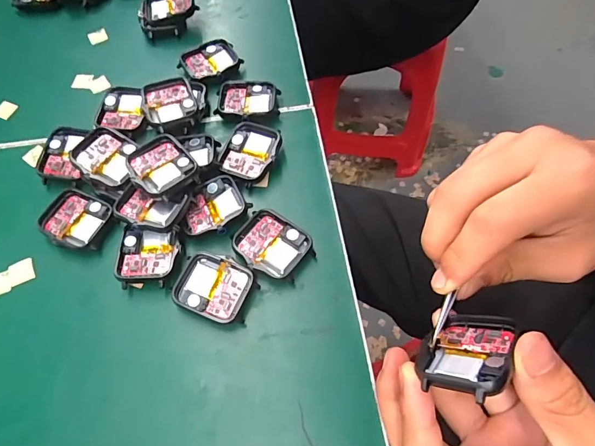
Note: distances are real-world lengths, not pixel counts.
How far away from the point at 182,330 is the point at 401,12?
2.082 feet

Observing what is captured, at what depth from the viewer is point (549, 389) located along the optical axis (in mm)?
155

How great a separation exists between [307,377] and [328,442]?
0.033 meters

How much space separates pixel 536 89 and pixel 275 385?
5.086 feet

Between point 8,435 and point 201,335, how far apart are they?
0.112 m

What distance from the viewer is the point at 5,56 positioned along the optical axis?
0.338 metres

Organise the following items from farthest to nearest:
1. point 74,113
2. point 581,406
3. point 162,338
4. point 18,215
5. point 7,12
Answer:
1. point 7,12
2. point 74,113
3. point 18,215
4. point 162,338
5. point 581,406

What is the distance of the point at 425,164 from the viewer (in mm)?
1176

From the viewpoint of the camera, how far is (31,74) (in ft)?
1.083

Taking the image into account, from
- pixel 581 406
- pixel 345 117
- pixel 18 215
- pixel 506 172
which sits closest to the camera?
pixel 581 406

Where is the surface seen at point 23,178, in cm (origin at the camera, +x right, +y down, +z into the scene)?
(-19.9, -3.1, 27.3)

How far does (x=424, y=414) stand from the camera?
0.169m

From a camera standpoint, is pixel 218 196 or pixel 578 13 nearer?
pixel 218 196

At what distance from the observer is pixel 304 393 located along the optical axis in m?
0.208

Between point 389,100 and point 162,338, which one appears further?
point 389,100

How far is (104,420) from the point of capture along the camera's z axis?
197 millimetres

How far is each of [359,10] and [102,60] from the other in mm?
469

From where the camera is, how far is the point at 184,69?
317 millimetres

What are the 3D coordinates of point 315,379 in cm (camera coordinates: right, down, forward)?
(1.0, 8.7, 21.1)

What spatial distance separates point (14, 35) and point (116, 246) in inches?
10.04

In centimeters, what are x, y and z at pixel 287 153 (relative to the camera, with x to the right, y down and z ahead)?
(-0.8, -4.9, 28.5)

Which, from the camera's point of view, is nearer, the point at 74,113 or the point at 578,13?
the point at 74,113

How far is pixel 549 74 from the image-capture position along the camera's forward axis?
1.398m
